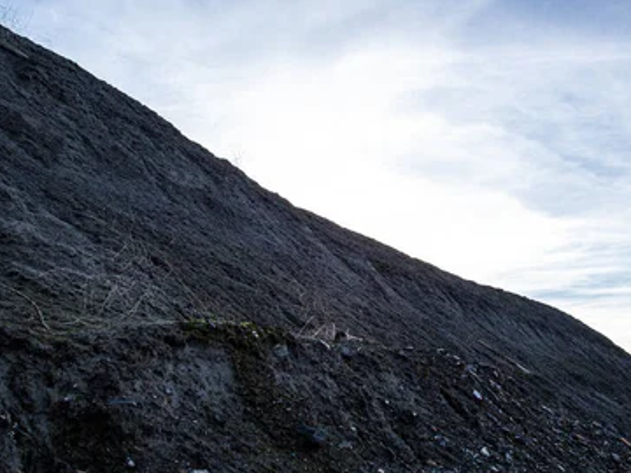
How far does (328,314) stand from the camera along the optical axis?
34.1 feet

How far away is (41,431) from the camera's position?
411 cm

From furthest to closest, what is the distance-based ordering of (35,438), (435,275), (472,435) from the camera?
(435,275) > (472,435) > (35,438)

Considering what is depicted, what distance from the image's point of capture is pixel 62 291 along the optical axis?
228 inches

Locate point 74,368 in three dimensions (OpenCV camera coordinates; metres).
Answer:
(-1.89, 1.05, 4.66)

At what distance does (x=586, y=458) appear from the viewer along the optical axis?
9.58m

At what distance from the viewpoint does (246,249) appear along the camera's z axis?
11254 millimetres

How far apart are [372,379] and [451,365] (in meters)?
2.40

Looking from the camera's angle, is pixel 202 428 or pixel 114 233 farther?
pixel 114 233

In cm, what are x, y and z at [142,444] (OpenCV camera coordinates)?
(-131, 159, 447)

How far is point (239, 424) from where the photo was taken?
536 centimetres

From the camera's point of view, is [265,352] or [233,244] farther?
[233,244]

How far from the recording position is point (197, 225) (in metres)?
10.7

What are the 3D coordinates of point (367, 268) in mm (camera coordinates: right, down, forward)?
(1478, 925, 16167)

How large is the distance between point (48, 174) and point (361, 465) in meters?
6.16

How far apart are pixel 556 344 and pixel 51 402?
74.5 feet

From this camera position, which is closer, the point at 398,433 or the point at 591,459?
the point at 398,433

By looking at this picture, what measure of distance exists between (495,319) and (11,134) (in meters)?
16.8

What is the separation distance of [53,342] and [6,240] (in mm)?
2063

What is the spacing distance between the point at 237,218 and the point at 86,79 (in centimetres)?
454

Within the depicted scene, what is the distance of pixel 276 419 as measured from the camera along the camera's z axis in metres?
5.70

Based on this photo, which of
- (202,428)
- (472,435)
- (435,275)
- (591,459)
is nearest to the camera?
(202,428)

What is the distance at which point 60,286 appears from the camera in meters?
5.88
